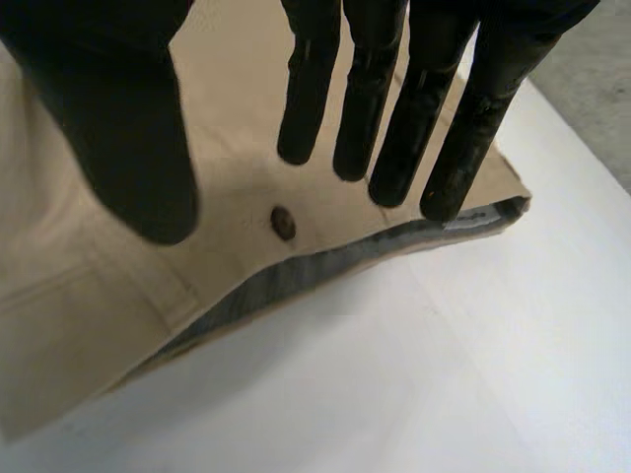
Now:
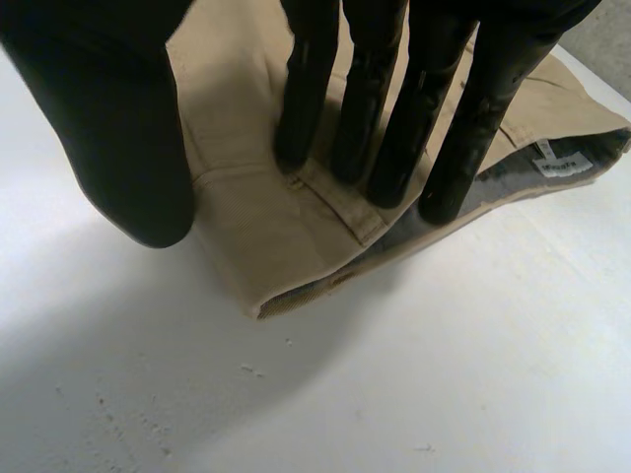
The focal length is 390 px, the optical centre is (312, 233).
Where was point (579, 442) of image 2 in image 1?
out of view
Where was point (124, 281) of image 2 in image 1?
out of view
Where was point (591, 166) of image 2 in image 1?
[498, 218]
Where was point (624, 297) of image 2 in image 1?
[489, 352]
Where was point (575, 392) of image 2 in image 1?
[401, 447]
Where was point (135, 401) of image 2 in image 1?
out of view
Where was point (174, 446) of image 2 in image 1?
out of view
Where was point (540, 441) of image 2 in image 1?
out of view
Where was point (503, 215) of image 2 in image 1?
[387, 269]
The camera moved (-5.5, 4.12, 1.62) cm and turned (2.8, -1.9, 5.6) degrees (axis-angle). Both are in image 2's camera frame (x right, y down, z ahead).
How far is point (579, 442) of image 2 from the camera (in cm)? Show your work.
Match in image 1: out of view, so can't triangulate
Estimated depth ≈ 15.7 cm
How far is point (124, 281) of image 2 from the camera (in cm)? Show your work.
Match in image 1: out of view, so can't triangulate
Estimated depth ≈ 12.0 cm
